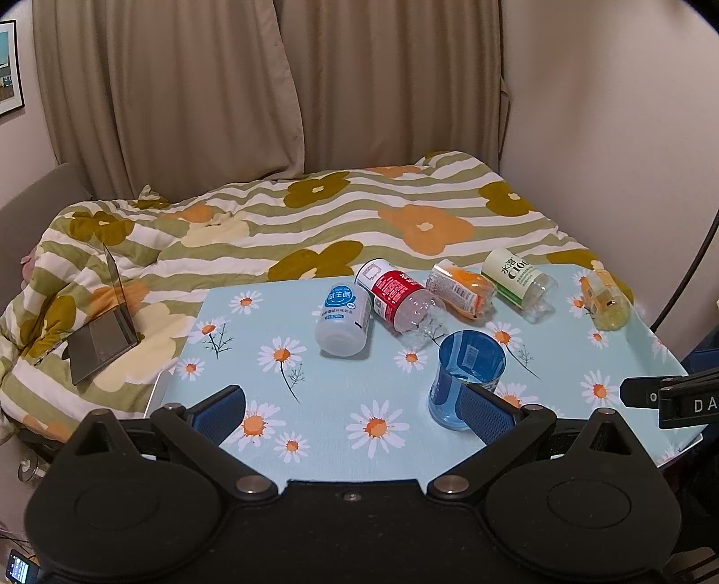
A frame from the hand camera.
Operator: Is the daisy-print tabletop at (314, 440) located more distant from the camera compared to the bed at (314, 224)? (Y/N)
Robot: N
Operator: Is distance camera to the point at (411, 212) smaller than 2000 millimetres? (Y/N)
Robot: Y
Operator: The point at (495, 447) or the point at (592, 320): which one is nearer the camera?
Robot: point at (495, 447)
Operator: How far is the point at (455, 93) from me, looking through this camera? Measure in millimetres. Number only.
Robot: 1275
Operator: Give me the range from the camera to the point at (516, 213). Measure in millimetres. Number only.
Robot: 986
